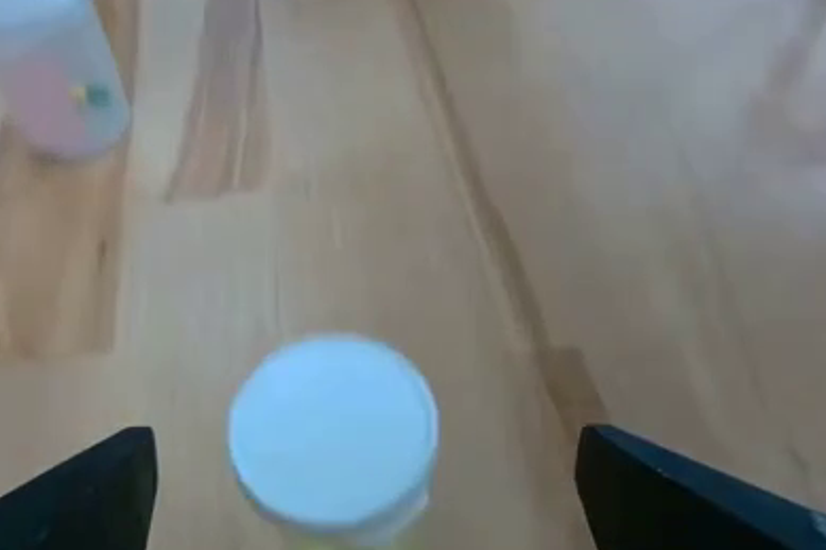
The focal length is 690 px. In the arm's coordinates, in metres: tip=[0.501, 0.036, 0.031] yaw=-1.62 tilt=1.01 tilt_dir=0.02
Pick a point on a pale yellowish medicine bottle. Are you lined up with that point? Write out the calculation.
Pale yellowish medicine bottle: pixel (334, 423)
Going straight down, the gripper lands at: (385, 458)
Error right in the image ~ -0.006 m
Error up in the image ~ -0.005 m (as if seen from straight overhead; perspective puts the point's pixel above the landing spot)
Image right, in the arm's axes = (cos(yaw), sin(yaw)) = (cos(-1.62), sin(-1.62)) = (-0.049, -0.999)
Image up, in the arm's axes = (-sin(yaw), cos(yaw)) = (0.999, -0.049)
Move = error right * image right + error up * image up = -0.006 * (-0.049, -0.999) + (-0.005) * (0.999, -0.049) = (-0.005, 0.006) m
Target = tip + move = (0.501, 0.036) + (-0.005, 0.006) = (0.496, 0.042) m
Length of the move = sqrt((-0.005)**2 + 0.006**2) = 0.008 m
Lined up (within 0.02 m)? 0.008 < 0.02, so yes
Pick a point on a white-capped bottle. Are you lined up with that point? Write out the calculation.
White-capped bottle: pixel (28, 3)
Going straight down, the gripper lands at: (385, 458)
Error right in the image ~ -0.084 m
Error up in the image ~ 0.124 m
Image right, in the arm's axes = (cos(yaw), sin(yaw)) = (cos(-1.62), sin(-1.62)) = (-0.049, -0.999)
Image up, in the arm's axes = (-sin(yaw), cos(yaw)) = (0.999, -0.049)
Move = error right * image right + error up * image up = -0.084 * (-0.049, -0.999) + 0.124 * (0.999, -0.049) = (0.128, 0.078) m
Target = tip + move = (0.501, 0.036) + (0.128, 0.078) = (0.629, 0.114) m
Length of the move = sqrt(0.128**2 + 0.078**2) = 0.150 m
Lined up (within 0.02 m)? 0.150 >= 0.02, so no
